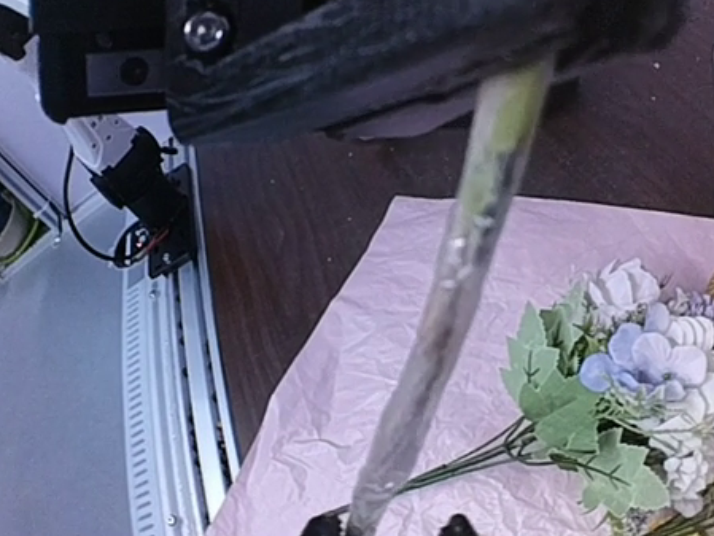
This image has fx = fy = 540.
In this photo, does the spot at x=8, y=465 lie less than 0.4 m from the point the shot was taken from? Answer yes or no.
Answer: no
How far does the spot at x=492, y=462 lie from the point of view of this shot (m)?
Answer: approx. 0.329 m
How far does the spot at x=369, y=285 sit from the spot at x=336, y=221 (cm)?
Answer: approx. 10.1 cm
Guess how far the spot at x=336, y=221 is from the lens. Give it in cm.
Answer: approx. 53.7 cm
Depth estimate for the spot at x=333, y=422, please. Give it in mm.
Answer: approx. 397 mm
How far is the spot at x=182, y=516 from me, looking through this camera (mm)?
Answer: approx. 407 mm
